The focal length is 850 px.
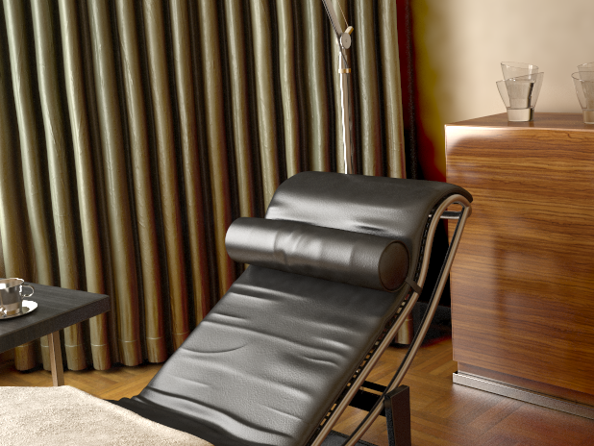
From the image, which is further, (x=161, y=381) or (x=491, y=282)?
(x=491, y=282)

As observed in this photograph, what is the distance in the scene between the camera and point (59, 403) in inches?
74.5

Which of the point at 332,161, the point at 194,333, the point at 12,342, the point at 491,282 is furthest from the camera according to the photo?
the point at 332,161

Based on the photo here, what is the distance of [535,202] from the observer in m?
2.55

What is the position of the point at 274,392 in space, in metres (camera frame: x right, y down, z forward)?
(-0.05, 0.40, 2.04)

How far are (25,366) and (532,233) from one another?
1.96 m

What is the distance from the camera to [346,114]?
8.74ft

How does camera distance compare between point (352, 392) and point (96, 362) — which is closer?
point (352, 392)

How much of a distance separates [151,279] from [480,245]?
1244mm

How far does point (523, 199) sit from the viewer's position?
2.58 m

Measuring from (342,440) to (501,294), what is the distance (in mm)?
781

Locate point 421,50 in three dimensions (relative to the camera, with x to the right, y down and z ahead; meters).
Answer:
(0.49, -0.68, 3.26)

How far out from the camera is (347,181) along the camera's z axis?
7.88 feet

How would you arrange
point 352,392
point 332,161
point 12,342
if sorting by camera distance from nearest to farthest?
point 352,392 → point 12,342 → point 332,161

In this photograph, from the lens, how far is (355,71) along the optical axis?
3.16 m

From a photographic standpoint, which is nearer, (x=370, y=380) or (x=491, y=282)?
(x=491, y=282)

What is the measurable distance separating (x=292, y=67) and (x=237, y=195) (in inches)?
21.9

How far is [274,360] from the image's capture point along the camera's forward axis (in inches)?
83.5

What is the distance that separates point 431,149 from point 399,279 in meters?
1.34

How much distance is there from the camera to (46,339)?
3.28 meters

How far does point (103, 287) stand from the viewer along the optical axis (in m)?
3.22

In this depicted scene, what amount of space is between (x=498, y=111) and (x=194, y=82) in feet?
3.74

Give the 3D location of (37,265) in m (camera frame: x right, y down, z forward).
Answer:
(-0.96, 0.15, 3.28)
